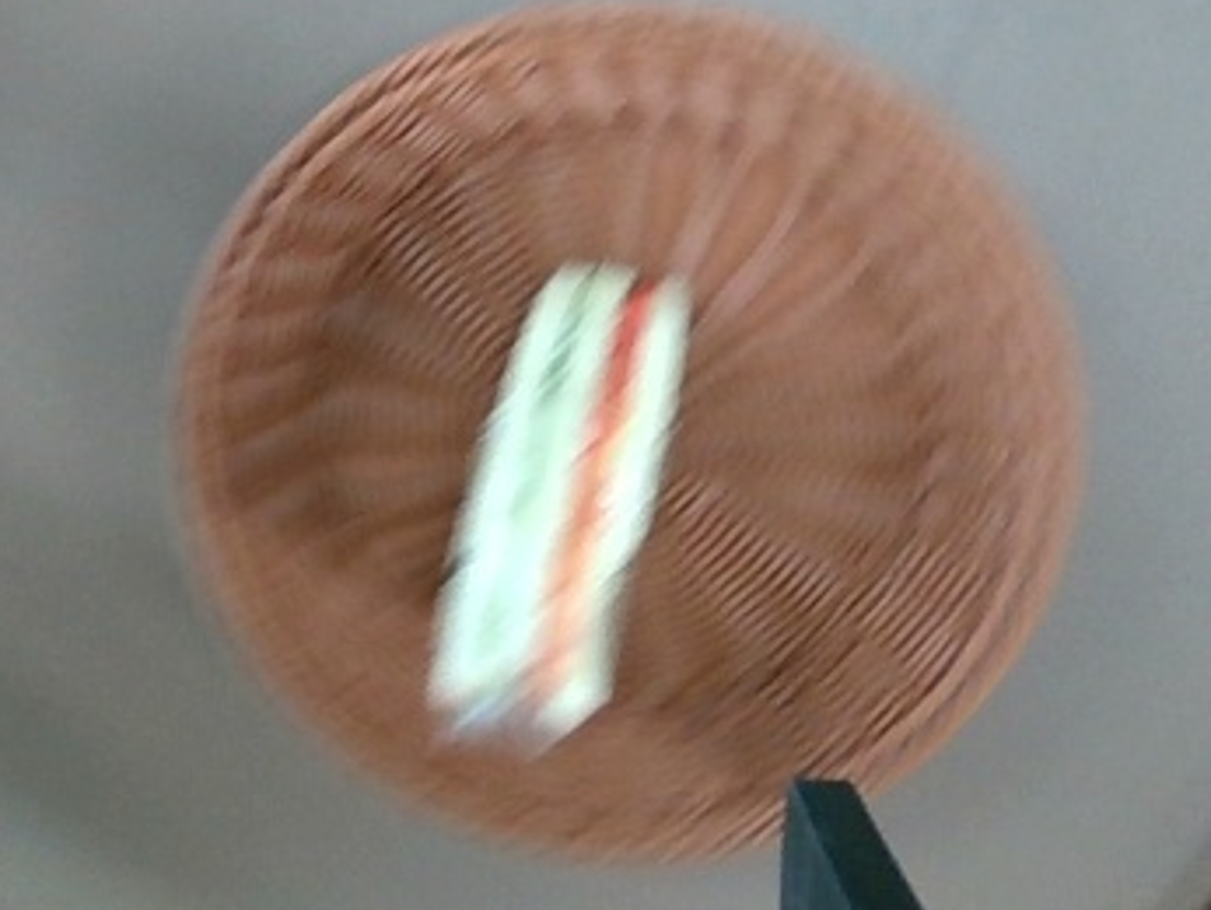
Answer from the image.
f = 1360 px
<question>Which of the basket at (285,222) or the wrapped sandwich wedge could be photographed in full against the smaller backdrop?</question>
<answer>the wrapped sandwich wedge</answer>
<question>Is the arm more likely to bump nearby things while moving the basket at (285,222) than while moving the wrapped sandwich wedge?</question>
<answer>yes</answer>
